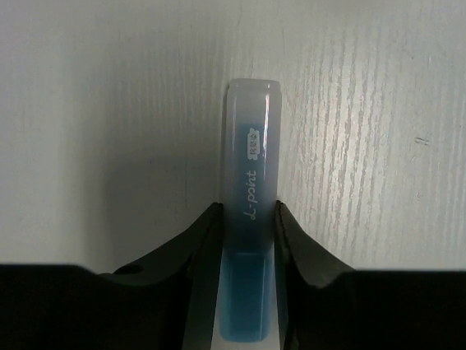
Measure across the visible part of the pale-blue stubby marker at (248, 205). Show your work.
Actual span ≈ 11.6 cm
Endpoints: (242, 341), (254, 80)
Span in pixels = √((254 − 242)² + (341 − 80)²) = 261 px
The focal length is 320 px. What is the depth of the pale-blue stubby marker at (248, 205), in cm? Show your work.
Distance from the camera = focal length × actual span / span in pixels = 320 × 11.6 / 261 = 14.2 cm
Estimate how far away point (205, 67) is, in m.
0.143
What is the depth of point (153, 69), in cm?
14.3
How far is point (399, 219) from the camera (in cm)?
15.3
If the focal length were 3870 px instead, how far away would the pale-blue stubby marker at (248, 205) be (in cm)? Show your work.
Distance from the camera = focal length × actual span / span in pixels = 3870 × 11.6 / 261 = 172.0 cm
